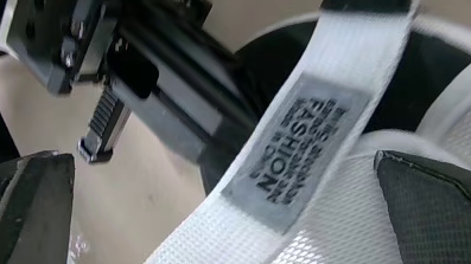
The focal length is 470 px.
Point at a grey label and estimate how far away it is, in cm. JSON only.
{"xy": [272, 187], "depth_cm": 9.7}
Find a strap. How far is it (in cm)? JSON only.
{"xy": [246, 223], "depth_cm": 9.5}
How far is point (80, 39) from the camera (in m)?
0.129
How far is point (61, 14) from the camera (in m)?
0.130
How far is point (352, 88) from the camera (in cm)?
10.1
